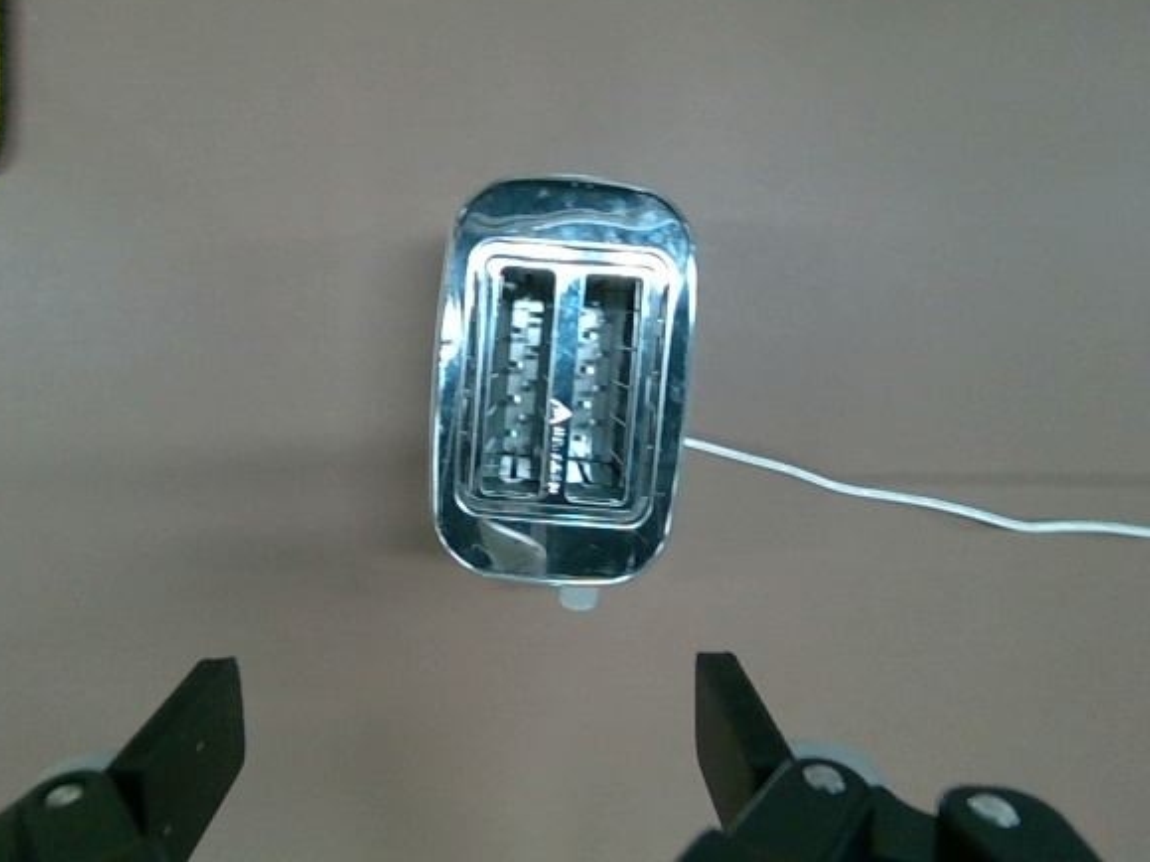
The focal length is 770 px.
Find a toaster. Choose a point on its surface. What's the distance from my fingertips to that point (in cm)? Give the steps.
Where the fingertips would meet: pixel (468, 668), depth ≈ 16.4 cm
Toaster: pixel (565, 386), depth ≈ 46.7 cm
Ahead = object depth - fingertip depth = 46.7 - 16.4 = 30.3 cm
Right of the fingertips ≈ 3.9 cm
Down from the fingertips ≈ -6.1 cm
Distance = √(ahead² + right² + down²) = √(30.3² + 3.9² + (-6.1)²) = 31.2 cm
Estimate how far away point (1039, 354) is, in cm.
63.6
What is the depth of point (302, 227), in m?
0.635
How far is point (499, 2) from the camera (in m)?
0.619
